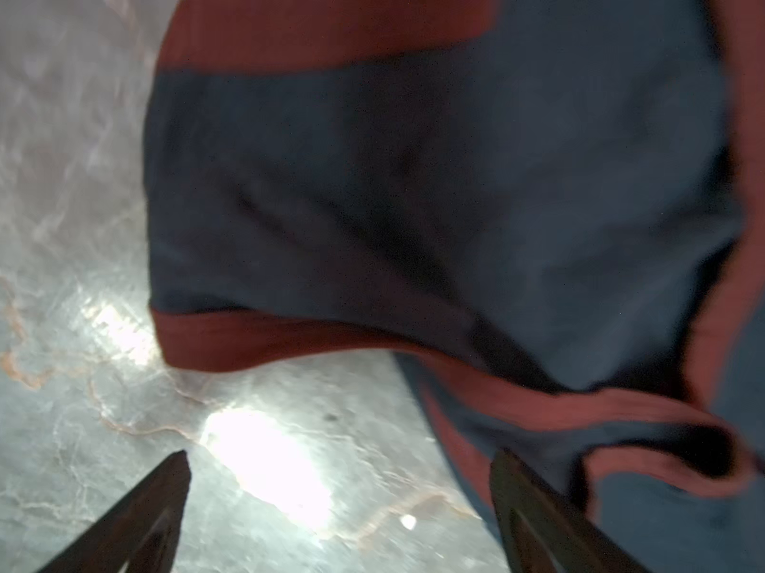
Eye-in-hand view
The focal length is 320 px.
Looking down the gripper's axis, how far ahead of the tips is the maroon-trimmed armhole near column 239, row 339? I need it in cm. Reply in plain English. The along-axis distance from the fingertips to the maroon-trimmed armhole near column 239, row 339 works out to 3.5cm.
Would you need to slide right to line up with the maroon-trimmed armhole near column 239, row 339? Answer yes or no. No
